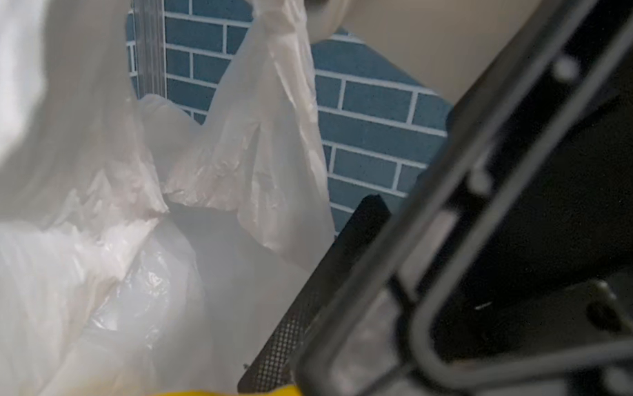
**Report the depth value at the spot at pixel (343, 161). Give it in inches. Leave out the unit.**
27.0

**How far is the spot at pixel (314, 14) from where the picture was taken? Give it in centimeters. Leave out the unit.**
12.2

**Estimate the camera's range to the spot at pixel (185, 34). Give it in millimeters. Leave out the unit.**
736

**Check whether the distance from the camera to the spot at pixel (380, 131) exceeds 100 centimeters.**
no

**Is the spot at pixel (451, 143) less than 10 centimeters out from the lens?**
yes

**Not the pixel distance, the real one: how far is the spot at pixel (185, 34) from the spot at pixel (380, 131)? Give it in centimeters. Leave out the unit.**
33.3

